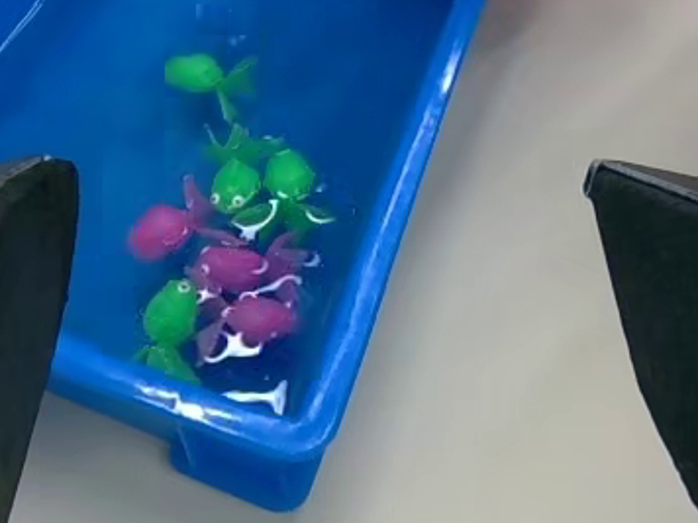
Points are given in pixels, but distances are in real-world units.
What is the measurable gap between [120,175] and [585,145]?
7.80 inches

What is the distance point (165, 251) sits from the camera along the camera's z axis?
0.260 metres

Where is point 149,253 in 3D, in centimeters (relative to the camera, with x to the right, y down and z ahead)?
(-6.8, -0.3, 26.0)

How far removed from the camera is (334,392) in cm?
19.3

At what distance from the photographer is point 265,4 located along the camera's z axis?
0.333 meters

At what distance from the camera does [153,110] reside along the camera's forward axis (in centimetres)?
29.5

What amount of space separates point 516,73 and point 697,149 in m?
0.086

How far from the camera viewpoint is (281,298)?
25.7 centimetres

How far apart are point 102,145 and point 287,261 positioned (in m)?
0.086

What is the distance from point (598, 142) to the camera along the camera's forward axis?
13.56 inches

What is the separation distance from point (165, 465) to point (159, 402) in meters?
0.060

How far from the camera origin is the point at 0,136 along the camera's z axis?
28.2 centimetres

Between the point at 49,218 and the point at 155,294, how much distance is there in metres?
0.169

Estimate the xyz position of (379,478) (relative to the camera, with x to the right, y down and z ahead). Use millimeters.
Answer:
(9, 70, 253)

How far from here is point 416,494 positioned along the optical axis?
0.253m

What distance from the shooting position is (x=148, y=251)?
26.0 centimetres

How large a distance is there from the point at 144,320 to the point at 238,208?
52mm

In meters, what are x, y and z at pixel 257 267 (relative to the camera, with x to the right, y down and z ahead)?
(-0.031, 0.002, 0.257)
